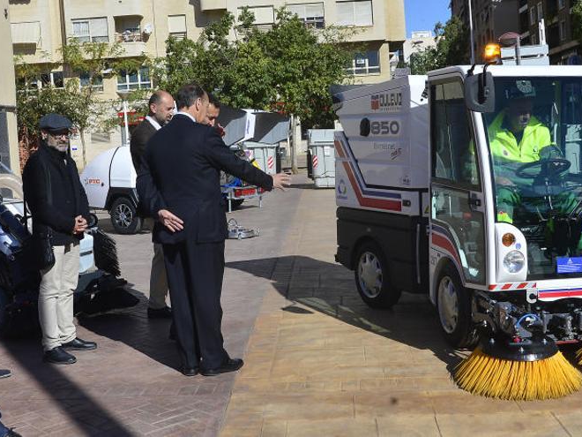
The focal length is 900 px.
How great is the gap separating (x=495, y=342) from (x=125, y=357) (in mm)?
2983

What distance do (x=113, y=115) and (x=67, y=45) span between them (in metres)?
5.04

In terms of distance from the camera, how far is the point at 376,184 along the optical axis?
8.14 m

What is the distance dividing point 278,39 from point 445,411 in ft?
115

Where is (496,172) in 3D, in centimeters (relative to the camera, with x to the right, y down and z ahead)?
(141, -31, 619)

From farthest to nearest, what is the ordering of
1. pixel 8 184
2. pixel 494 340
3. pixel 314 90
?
pixel 314 90, pixel 8 184, pixel 494 340

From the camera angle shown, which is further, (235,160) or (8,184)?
(8,184)

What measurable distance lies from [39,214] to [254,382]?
2.13 metres

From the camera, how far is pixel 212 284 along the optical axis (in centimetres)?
644

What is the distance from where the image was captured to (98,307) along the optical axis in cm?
850

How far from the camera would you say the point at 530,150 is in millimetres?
6296

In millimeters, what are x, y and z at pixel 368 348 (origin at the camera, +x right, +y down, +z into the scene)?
(608, 1021, 7117)

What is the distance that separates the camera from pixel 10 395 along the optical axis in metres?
6.23

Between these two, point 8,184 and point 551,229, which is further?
point 8,184

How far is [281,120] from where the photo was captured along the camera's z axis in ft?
99.3

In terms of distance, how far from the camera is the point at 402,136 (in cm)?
766

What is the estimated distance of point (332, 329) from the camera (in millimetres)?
7798

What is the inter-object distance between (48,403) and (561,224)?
3.67m

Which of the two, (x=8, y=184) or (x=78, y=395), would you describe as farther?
(x=8, y=184)

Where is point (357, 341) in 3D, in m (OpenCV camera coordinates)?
(0.54, 1.00, 7.36)

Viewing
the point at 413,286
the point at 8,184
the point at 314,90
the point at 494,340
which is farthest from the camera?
the point at 314,90

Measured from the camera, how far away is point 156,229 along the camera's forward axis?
6.52m

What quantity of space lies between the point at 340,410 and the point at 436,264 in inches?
74.6
